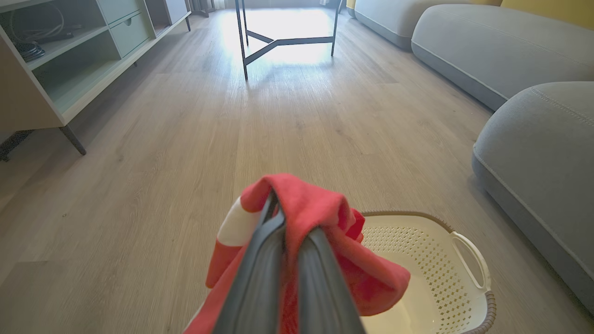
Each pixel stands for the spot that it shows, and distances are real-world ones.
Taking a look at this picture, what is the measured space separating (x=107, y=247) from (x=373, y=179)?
802 mm

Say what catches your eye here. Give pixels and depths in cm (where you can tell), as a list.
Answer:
- fabric [319, 218]
- basket [446, 279]: 44.9 cm

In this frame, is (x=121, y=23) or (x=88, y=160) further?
(x=121, y=23)

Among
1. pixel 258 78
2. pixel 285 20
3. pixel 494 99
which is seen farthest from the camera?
pixel 285 20

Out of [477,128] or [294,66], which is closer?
[477,128]

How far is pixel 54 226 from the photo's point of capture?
25.11 inches

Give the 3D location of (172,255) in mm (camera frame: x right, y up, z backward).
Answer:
(-316, -249, -578)

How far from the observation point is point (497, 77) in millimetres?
951

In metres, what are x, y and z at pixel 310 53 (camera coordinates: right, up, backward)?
(0.111, 0.769, -1.638)

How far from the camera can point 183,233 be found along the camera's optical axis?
62.1 centimetres

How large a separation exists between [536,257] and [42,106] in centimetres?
148.0

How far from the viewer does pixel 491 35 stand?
0.968m

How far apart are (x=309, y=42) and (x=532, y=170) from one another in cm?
134.4

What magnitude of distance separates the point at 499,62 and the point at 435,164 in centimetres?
59.8

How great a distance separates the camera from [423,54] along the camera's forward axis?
4.633 feet

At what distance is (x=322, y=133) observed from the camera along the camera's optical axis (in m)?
0.944

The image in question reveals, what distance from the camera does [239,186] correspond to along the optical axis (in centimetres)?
74.0

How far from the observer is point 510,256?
1.823 feet
